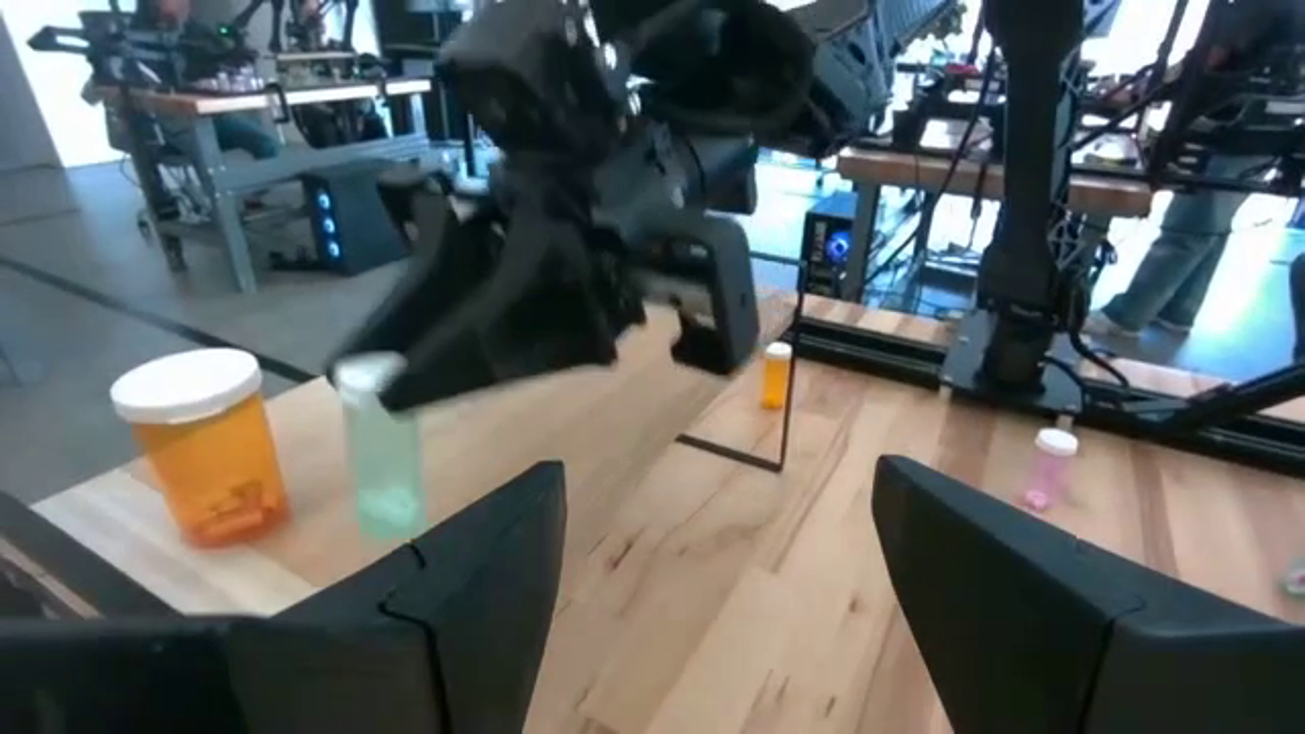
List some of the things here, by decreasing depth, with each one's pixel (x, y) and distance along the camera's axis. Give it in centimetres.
wooden workbench: [160, 102], 285.6 cm
black computer tower: [826, 245], 270.0 cm
small pink bottle: [1049, 482], 51.9 cm
wooden workbench: [702, 592], 43.6 cm
orange pill bottle: [198, 421], 22.9 cm

